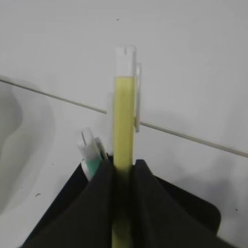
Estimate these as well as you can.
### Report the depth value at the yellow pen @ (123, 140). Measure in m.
~0.104 metres.

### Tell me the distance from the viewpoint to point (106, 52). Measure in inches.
~13.8 inches.

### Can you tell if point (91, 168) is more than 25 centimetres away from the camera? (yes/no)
No.

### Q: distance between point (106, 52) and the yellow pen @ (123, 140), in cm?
~27.0 centimetres.

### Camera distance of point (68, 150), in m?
~0.266 metres.

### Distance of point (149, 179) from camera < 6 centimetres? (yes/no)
No.

